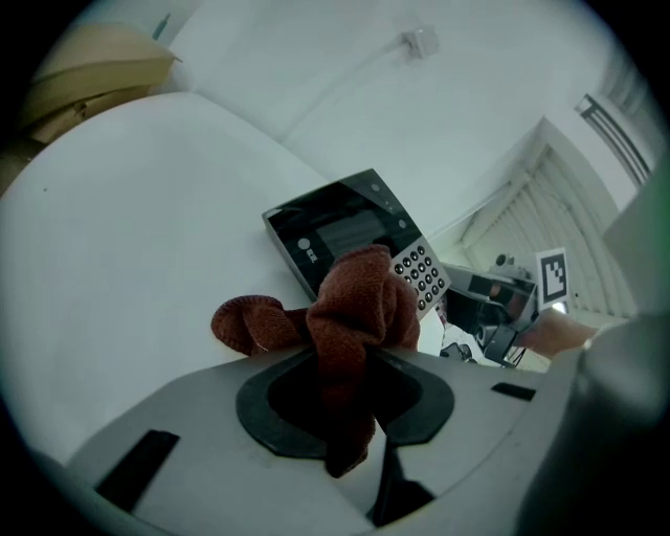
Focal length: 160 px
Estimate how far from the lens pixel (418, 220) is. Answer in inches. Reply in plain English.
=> The z-distance from the camera to pixel (418, 220) is 49.1 inches.
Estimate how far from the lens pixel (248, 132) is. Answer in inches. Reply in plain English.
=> The z-distance from the camera to pixel (248, 132) is 9.5 inches.
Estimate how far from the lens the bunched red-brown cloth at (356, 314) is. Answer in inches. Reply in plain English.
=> The z-distance from the camera to the bunched red-brown cloth at (356, 314) is 3.8 inches.
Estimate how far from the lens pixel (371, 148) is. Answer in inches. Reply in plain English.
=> The z-distance from the camera to pixel (371, 148) is 18.6 inches.
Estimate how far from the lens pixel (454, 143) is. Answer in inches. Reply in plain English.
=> The z-distance from the camera to pixel (454, 143) is 21.6 inches.
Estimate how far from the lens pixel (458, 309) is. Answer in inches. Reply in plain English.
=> The z-distance from the camera to pixel (458, 309) is 7.3 inches.
